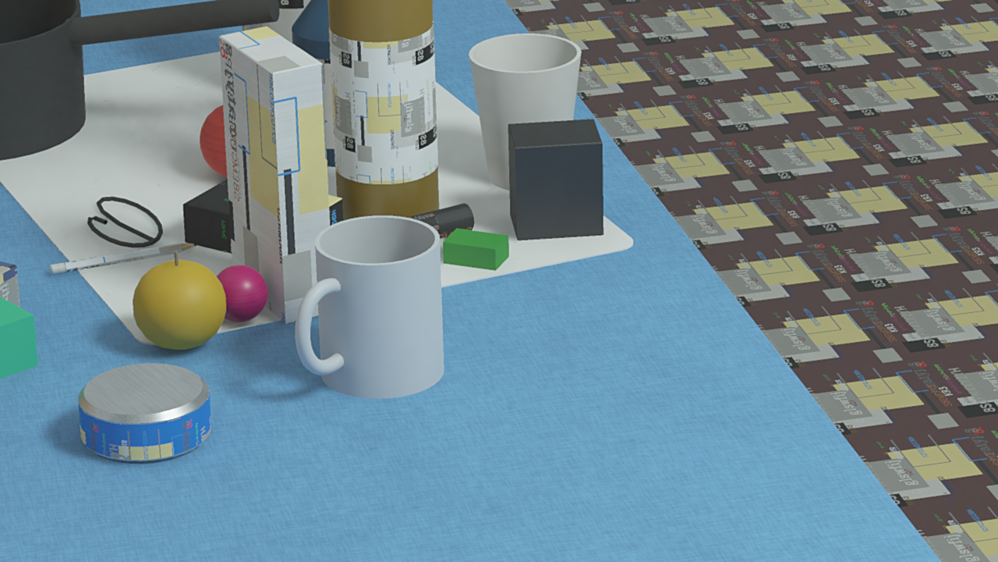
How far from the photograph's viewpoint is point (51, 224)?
266.5 cm

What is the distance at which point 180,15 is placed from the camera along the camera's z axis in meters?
2.761

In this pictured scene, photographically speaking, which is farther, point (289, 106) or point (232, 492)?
point (289, 106)

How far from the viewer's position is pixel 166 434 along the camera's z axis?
2.296 metres

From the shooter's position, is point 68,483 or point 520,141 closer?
point 68,483

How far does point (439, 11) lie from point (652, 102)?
82.00 inches

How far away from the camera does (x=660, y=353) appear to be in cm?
243.9

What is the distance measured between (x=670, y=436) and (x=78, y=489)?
1.254 feet

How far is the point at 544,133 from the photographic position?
2609mm

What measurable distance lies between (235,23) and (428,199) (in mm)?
234

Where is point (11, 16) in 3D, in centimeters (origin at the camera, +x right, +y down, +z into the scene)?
(-39.5, -21.4, 290.1)

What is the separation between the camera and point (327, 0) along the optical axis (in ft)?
8.927

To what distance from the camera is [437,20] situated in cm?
305.5

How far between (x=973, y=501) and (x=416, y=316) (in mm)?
1746

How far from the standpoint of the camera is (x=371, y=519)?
7.308 feet

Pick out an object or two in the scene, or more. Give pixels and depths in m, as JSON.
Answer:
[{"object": "can", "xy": [144, 413], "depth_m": 2.292}, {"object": "mug", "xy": [375, 307], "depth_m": 2.357}]

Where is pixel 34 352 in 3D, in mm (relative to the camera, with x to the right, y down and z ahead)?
(-316, 49, 2438)

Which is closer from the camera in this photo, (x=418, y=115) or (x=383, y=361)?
(x=383, y=361)
